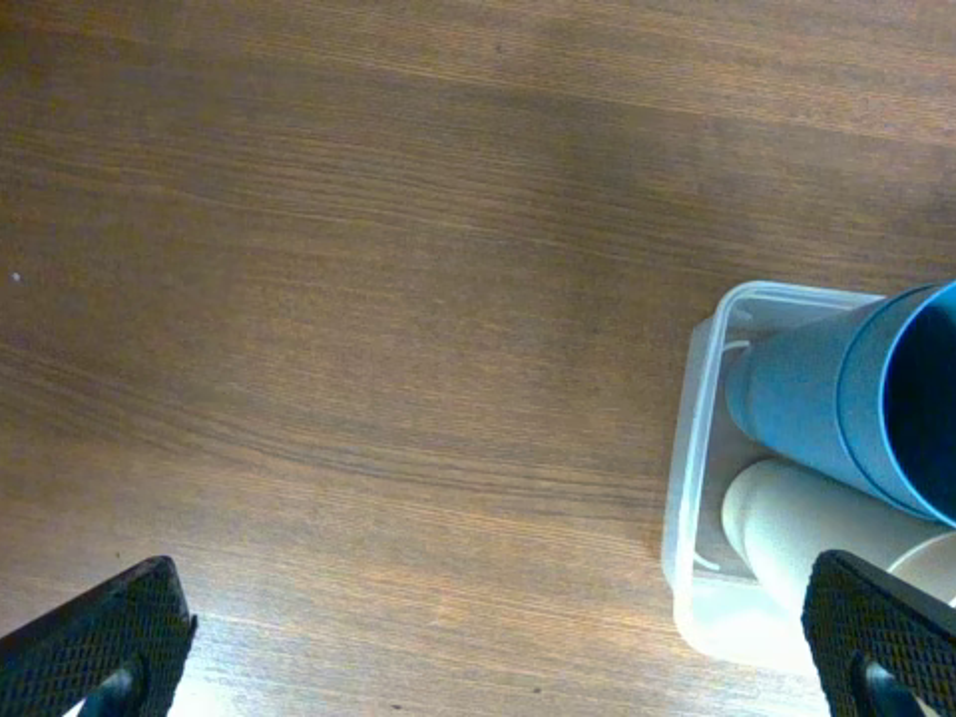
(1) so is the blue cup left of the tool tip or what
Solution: No.
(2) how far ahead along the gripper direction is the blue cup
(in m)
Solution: 0.184 m.
